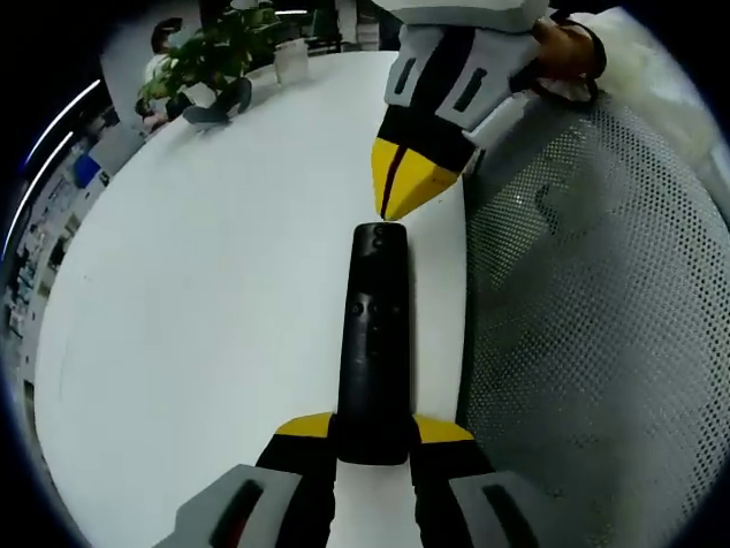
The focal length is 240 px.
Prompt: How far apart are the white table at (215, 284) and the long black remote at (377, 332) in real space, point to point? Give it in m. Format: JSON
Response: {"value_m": 0.14}

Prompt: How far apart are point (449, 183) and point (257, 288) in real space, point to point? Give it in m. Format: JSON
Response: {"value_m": 0.15}

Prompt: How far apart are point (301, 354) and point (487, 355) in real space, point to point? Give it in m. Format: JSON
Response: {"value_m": 0.12}

